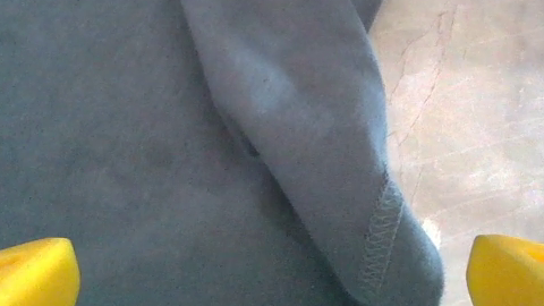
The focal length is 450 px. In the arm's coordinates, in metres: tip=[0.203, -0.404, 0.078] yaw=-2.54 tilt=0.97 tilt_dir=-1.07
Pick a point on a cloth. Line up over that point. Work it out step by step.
Cloth: at (146, 85)
Where the gripper would land: (247, 287)
Offset right in the image ~ -0.039 m
Offset up in the image ~ 0.069 m
Image right, in the arm's axes = (cos(yaw), sin(yaw)) = (cos(-2.54), sin(-2.54)) = (-0.824, -0.566)
Image up, in the arm's axes = (-sin(yaw), cos(yaw)) = (0.566, -0.824)
Move = offset right * image right + offset up * image up = -0.039 * (-0.824, -0.566) + 0.069 * (0.566, -0.824) = (0.071, -0.035) m
Goal = tip + move = (0.203, -0.404) + (0.071, -0.035) = (0.274, -0.439) m
Distance to move = sqrt(0.071**2 + (-0.035)**2) = 0.079 m
Lined up to begin with (within 0.02 m)? 0.079 >= 0.02, so no
